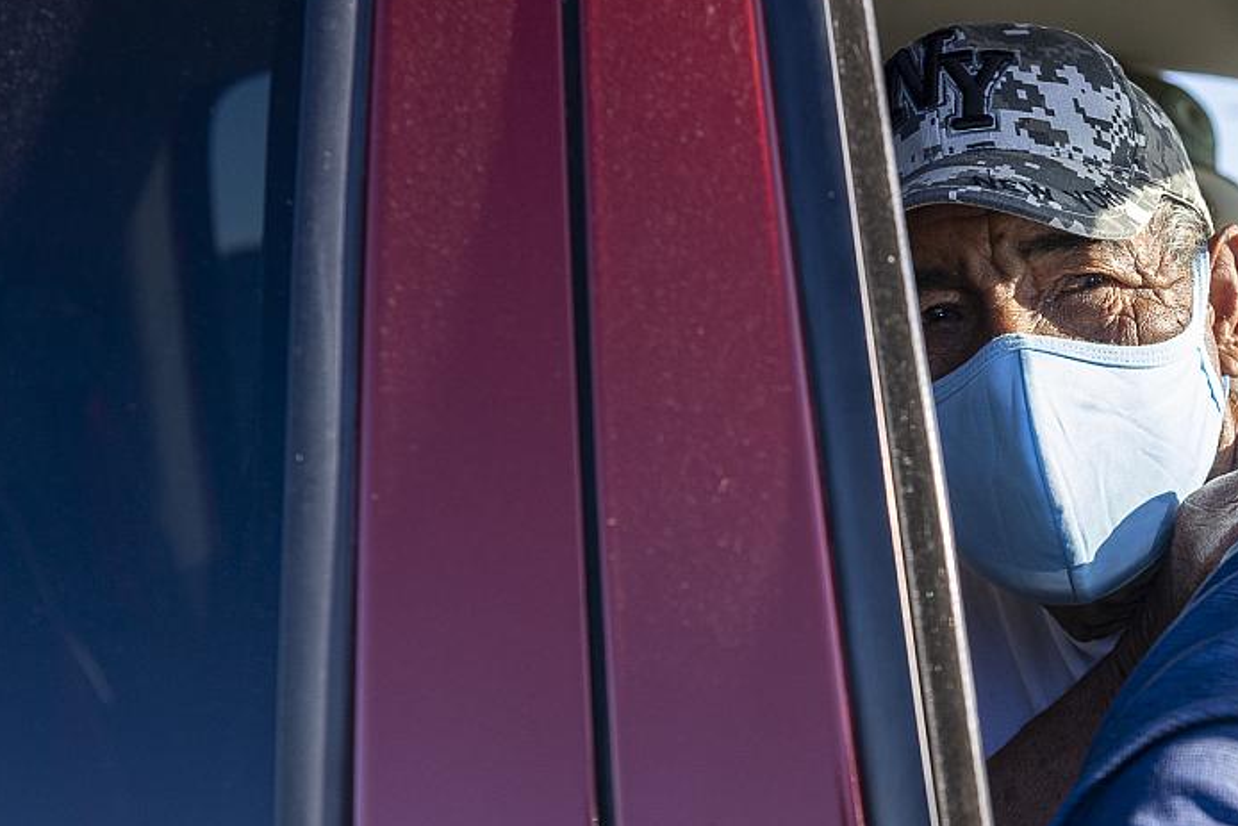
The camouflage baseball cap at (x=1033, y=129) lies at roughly 1.4 m from the camera.
